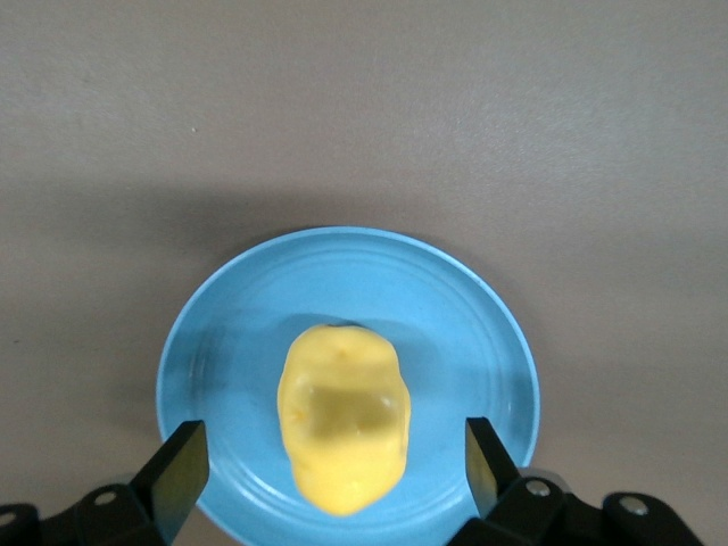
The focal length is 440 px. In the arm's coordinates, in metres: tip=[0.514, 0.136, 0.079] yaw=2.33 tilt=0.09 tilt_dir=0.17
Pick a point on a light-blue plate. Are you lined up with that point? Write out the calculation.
Light-blue plate: at (388, 283)
Going straight down, the gripper lands at: (342, 412)
Gap right in the image ≈ 0.019 m
Gap up in the image ≈ 0.044 m
Image right, in the arm's axes = (cos(yaw), sin(yaw)) = (cos(2.33), sin(2.33)) = (-0.688, 0.725)
Image up, in the arm's axes = (-sin(yaw), cos(yaw)) = (-0.725, -0.688)
Move = gap right · image right + gap up · image up = 0.019 · (-0.688, 0.725) + 0.044 · (-0.725, -0.688) = (-0.045, -0.016) m
Target = tip + move = (0.514, 0.136) + (-0.045, -0.016) = (0.469, 0.120) m
Distance to move = √((-0.045)² + (-0.016)²) = 0.048 m
Lined up (within 0.02 m)? 0.048 ≥ 0.02, so no
